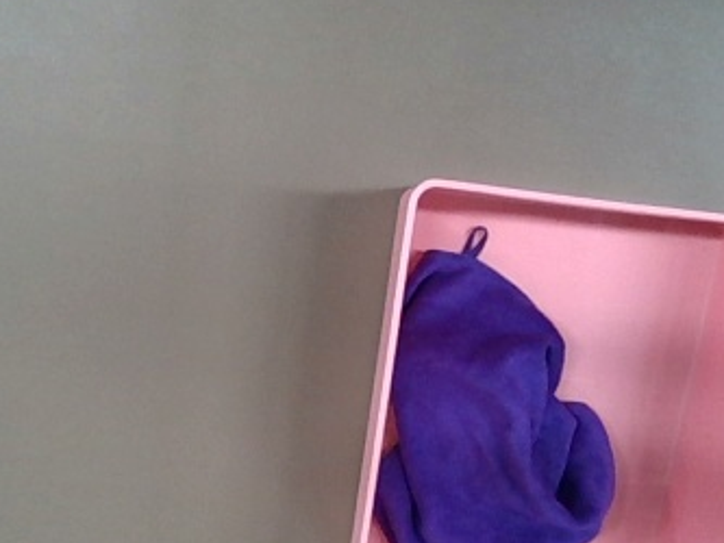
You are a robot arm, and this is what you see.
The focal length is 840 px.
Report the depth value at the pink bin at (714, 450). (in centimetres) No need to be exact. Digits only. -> 58
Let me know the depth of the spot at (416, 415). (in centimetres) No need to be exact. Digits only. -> 57
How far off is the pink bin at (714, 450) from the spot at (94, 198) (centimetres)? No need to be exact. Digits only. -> 45
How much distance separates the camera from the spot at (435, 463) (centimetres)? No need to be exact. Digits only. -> 57
